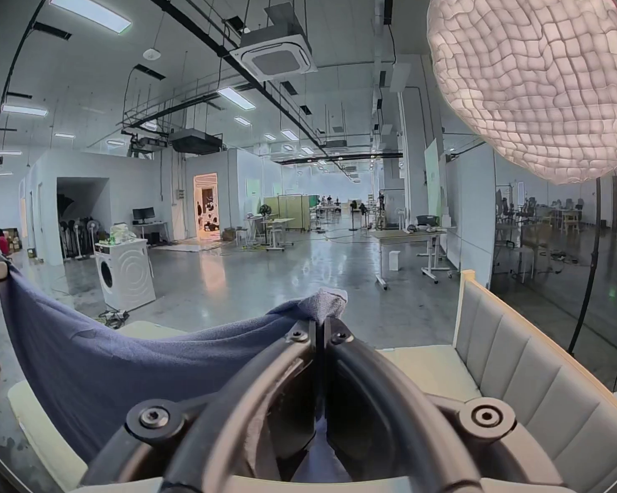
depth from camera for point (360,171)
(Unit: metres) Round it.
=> 7.18 m
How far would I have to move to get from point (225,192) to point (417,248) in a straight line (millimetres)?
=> 5858 mm
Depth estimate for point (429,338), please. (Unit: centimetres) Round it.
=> 180 cm
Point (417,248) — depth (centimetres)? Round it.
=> 509 cm
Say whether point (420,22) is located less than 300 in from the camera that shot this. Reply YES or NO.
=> YES
